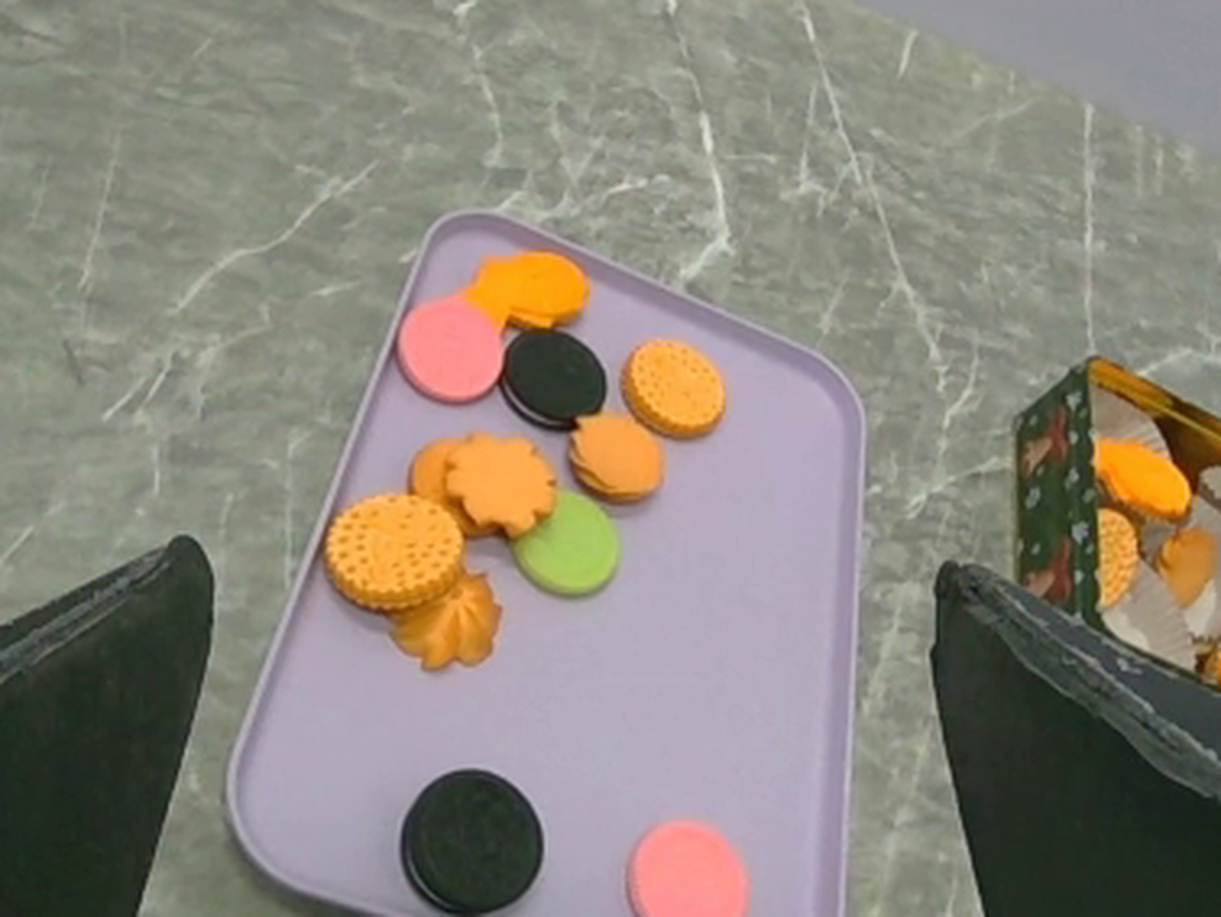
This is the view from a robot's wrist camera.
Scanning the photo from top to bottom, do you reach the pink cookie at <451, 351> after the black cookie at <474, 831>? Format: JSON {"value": "no"}
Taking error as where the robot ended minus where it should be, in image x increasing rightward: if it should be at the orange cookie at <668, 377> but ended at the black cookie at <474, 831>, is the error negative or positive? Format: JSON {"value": "negative"}
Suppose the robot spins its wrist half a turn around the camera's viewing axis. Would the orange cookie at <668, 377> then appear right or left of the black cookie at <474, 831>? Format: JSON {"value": "left"}
